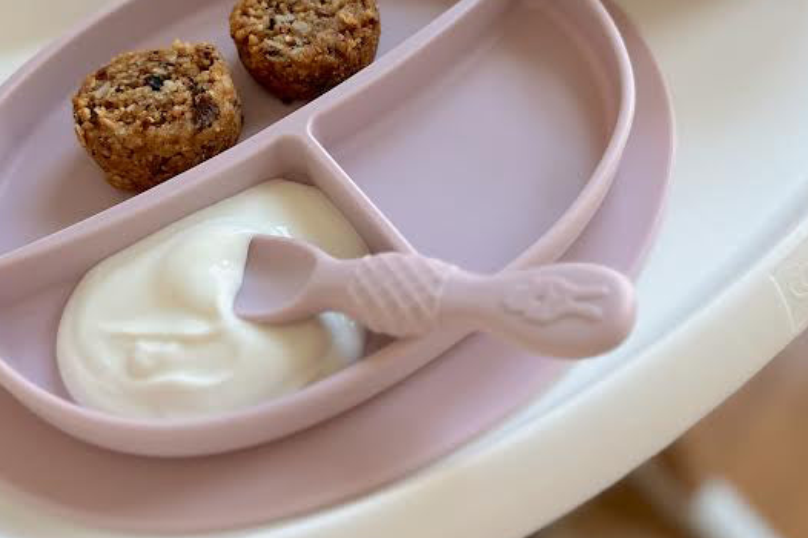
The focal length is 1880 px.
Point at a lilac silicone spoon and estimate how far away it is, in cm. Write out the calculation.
Location: (441, 297)
Edges: (245, 278), (635, 315)
Apparent size = sqrt((635 - 245)**2 + (315 - 278)**2) = 392 px
Real size ~ 9.9 cm
Distance from the camera = focal length * real size / apparent size = 1880 * 9.9 / 392 = 47.5 cm
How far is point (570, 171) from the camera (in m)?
0.531
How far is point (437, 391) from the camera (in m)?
0.491
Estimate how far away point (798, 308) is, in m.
0.508
